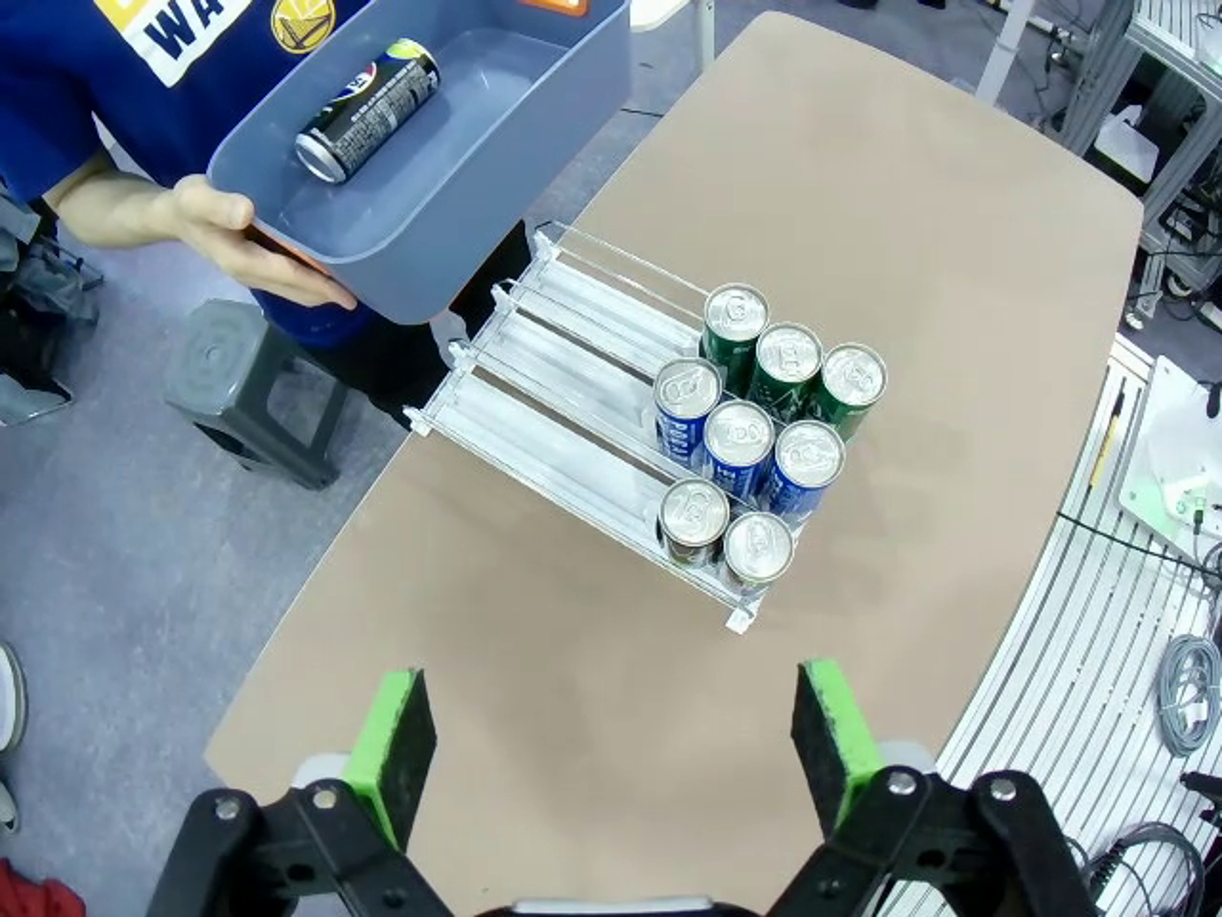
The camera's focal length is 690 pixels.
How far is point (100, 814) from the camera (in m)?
1.389
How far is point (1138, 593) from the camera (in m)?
0.671
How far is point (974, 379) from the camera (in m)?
0.634
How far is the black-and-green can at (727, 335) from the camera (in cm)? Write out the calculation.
Real size ~ 4.2 cm
Edge pixels: (704, 329), (755, 344)
Apparent size = sqrt((755 - 704)**2 + (344 - 329)**2) = 53 px
Distance = focal length * real size / apparent size = 690 * 4.2 / 53 = 54.7 cm
